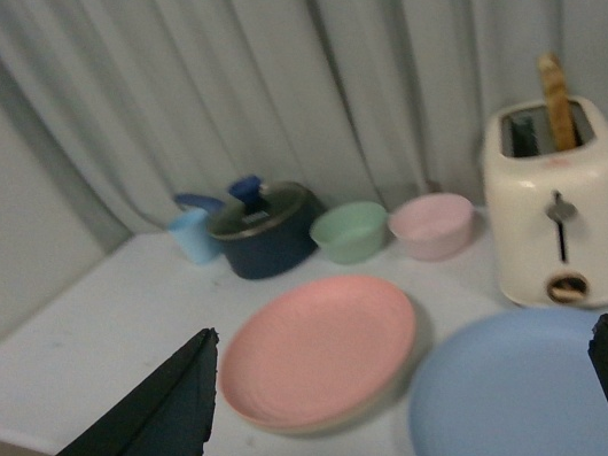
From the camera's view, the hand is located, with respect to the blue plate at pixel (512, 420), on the left.
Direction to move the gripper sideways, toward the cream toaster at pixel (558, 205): right.
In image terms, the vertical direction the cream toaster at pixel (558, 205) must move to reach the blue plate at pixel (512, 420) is down.
